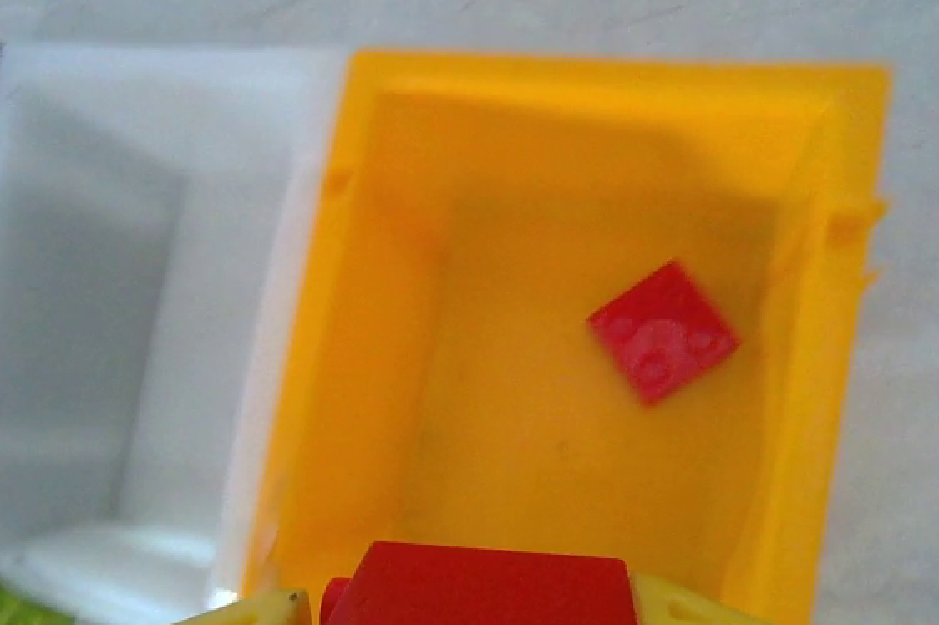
(1) If I flick the red lego at (662, 331) sideways toward whichever left-or-right border of the image is closest, does it go left or right?
Solution: right
(2) If the camera were level and pointing due south, would the red lego at (662, 331) be toward the west or east?
Solution: west
